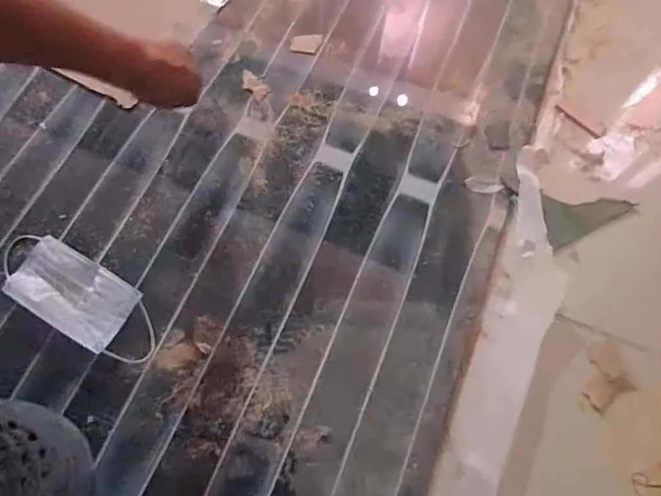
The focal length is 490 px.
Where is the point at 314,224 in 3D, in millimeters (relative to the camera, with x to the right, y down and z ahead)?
(-23, -34, 697)

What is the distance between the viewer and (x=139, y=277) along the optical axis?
0.648m

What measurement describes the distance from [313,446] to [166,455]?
0.172 metres

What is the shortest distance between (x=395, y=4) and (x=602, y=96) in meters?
0.382

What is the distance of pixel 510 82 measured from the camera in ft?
2.669

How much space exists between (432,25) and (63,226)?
0.690 m

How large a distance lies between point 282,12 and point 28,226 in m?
0.546

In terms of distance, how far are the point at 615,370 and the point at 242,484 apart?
19.11 inches

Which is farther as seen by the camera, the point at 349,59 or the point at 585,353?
the point at 349,59

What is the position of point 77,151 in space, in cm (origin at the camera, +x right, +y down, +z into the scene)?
(-38.6, -14.8, 73.6)

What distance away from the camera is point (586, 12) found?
0.906 m

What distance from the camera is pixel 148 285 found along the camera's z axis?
0.640 m

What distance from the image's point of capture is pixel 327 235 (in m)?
0.696

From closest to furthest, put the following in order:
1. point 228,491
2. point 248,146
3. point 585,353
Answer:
point 228,491, point 585,353, point 248,146

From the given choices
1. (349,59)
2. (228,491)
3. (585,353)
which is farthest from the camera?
(349,59)

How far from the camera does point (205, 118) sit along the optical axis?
30.09 inches

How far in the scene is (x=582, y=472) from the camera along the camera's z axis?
31.07 inches

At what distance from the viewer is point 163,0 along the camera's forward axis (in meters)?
0.857

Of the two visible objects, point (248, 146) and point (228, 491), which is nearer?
point (228, 491)

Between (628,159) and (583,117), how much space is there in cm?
9.4

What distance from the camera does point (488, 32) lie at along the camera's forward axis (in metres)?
0.849

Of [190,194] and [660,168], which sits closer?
[190,194]

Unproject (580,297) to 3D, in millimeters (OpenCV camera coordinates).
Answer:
(330, 65, 669)
